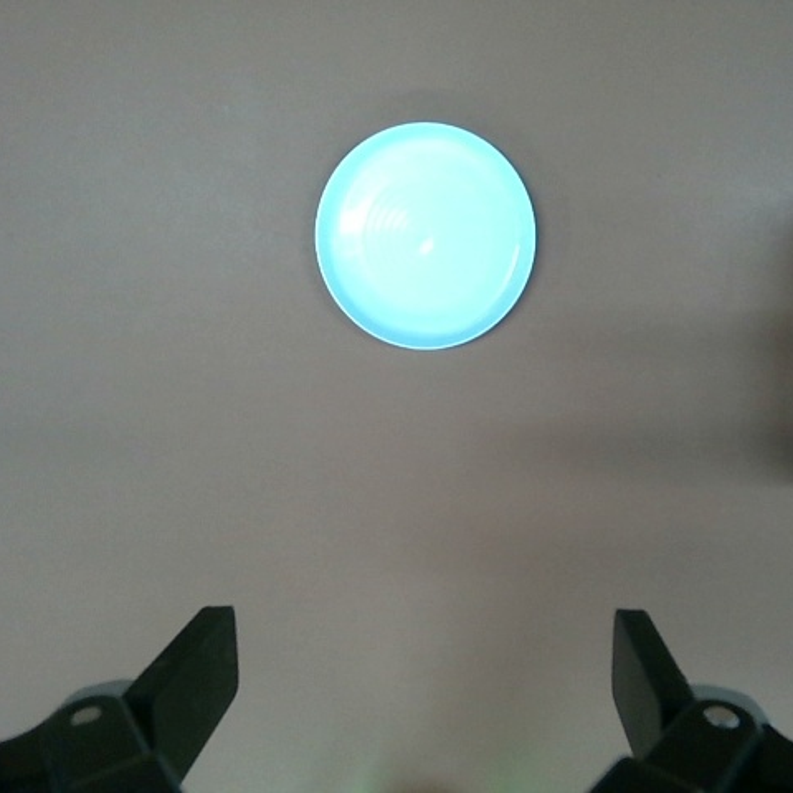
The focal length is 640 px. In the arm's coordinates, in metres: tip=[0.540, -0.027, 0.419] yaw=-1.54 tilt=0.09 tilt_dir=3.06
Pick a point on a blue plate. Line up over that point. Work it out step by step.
Blue plate: pixel (427, 237)
Spot straight below the gripper: (458, 388)
Error right in the picture ~ -0.024 m
Error up in the picture ~ 0.134 m
Picture right, in the arm's axes = (cos(yaw), sin(yaw)) = (cos(-1.54), sin(-1.54)) = (0.031, -1.000)
Picture up, in the arm's axes = (-sin(yaw), cos(yaw)) = (1.000, 0.031)
Move = error right * picture right + error up * picture up = -0.024 * (0.031, -1.000) + 0.134 * (1.000, 0.031) = (0.133, 0.028) m
Target = tip + move = (0.540, -0.027) + (0.133, 0.028) = (0.673, 0.001) m
Length of the move = sqrt(0.133**2 + 0.028**2) = 0.136 m
Already lined up (within 0.02 m)? 0.136 >= 0.02, so no
